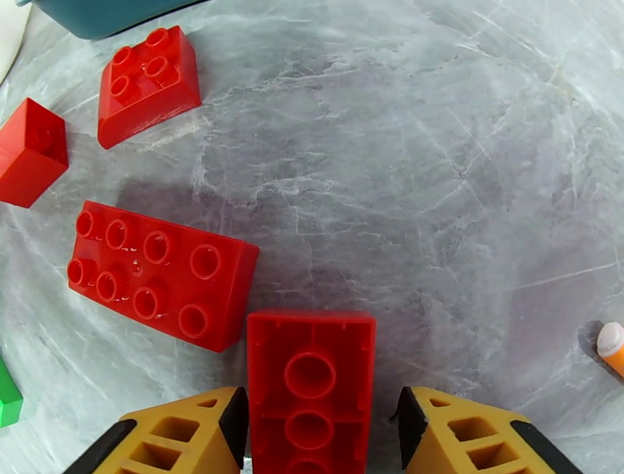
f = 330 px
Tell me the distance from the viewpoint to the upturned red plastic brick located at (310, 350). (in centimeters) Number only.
7.6
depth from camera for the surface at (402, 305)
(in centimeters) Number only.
10.0
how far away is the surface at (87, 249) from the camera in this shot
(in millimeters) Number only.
88
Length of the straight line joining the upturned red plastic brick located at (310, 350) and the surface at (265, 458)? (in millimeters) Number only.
38
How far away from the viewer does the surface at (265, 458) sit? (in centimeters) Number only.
7.6
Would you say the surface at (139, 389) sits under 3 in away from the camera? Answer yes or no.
No.
